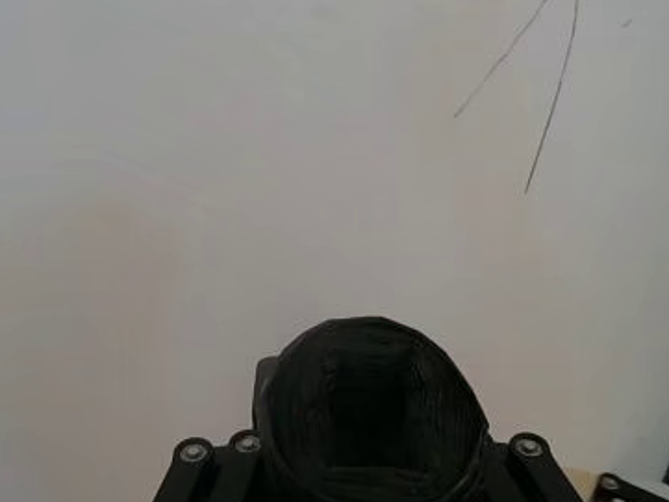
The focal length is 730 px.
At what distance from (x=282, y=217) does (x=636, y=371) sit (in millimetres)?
413

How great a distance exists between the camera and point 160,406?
262mm

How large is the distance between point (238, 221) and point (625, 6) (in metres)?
0.249

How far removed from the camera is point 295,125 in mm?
262

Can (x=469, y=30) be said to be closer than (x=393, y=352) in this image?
No

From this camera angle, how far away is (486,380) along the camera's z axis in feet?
1.357

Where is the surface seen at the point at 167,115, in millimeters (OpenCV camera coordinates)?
(-51, -41, 227)

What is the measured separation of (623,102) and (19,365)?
1.128ft

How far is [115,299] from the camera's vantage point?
237 millimetres

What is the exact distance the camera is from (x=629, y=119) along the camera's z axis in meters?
0.425

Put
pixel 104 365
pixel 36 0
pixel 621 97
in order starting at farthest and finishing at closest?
pixel 621 97
pixel 104 365
pixel 36 0

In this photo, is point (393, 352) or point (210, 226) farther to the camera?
point (210, 226)

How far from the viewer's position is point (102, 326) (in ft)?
0.777

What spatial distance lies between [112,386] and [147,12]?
0.120 meters

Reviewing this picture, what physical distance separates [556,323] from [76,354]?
0.310 meters

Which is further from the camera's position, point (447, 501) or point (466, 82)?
point (466, 82)

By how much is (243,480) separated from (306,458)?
0.015 metres

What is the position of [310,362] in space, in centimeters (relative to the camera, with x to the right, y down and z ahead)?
(-0.5, 2.4, 15.5)

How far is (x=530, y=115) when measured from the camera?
0.356m

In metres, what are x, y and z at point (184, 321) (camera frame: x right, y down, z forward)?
(-0.053, 0.025, 0.258)

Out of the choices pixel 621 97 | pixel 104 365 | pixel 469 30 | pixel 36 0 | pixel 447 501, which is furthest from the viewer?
pixel 621 97

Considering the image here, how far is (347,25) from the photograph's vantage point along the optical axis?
26.3 cm

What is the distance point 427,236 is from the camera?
0.333 meters
